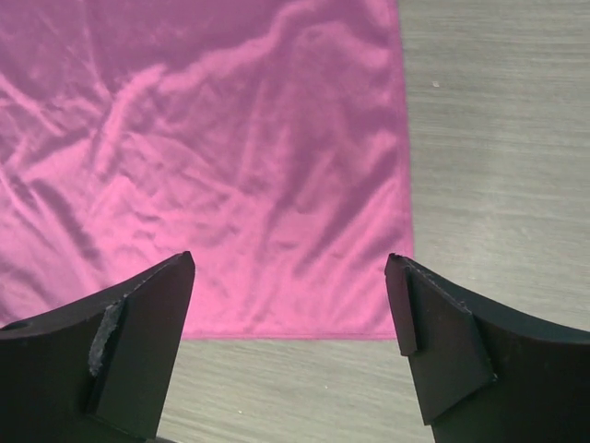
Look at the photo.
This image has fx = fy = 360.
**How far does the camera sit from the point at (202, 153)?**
Around 31 cm.

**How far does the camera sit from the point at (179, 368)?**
Around 36 cm.

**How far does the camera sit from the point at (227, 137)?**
Around 31 cm.

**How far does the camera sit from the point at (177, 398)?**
Around 37 cm.

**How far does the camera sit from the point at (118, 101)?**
Around 32 cm.

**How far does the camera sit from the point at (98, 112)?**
Around 33 cm.

